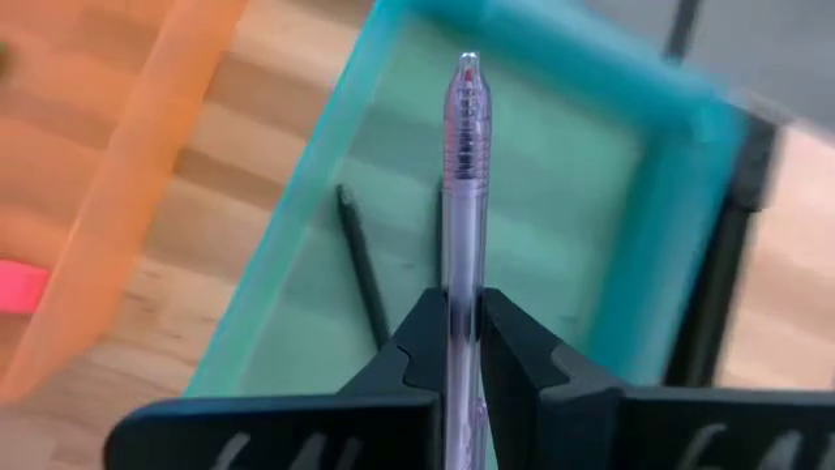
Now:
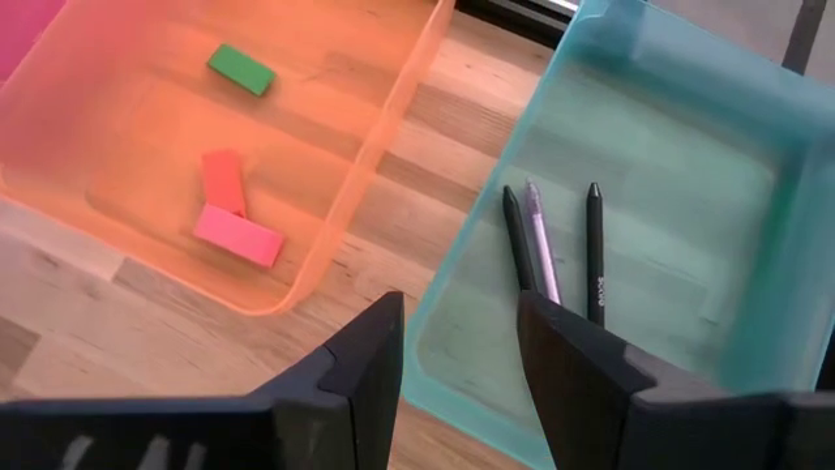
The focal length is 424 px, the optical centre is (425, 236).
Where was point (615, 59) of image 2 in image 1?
[465, 18]
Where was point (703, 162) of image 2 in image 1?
[567, 140]
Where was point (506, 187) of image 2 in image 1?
[340, 186]
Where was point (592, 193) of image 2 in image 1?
[442, 186]
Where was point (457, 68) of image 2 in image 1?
[272, 30]
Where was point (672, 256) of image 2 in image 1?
[531, 251]
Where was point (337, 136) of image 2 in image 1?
[113, 130]
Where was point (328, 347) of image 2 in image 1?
on the gripper
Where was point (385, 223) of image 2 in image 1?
[190, 242]
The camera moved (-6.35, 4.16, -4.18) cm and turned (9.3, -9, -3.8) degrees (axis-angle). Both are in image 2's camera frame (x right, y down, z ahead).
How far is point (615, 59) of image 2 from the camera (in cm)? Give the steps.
Match in image 1: (465, 18)
Lens distortion: small
Without the rotation = (465, 18) rotated by (-9.3, 9, 3.8) degrees = (541, 99)
Disparity in x = 541 - 615 = -74 px
Pixels from centre = 541 - 425 = 116 px
Depth = (focal length * move right - pixels from centre * move ahead) / disparity = (424 * (-6.35) - 116 * (-4.18)) / (-74) = (-2692.4 - (-484.88)) / (-74) = -2207.52 / (-74) = 29.8 cm
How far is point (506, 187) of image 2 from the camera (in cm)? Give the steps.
Match in image 1: (340, 186)
Lens distortion: small
Without the rotation = (340, 186) rotated by (-9.3, 9, 3.8) degrees = (409, 252)
Disparity in x = 409 - 506 = -97 px
Pixels from centre = 409 - 425 = -16 px
Depth = (focal length * move right - pixels from centre * move ahead) / disparity = (424 * (-6.35) - (-16) * (-4.18)) / (-97) = (-2692.4 - 66.88) / (-97) = -2759.28 / (-97) = 28.4 cm
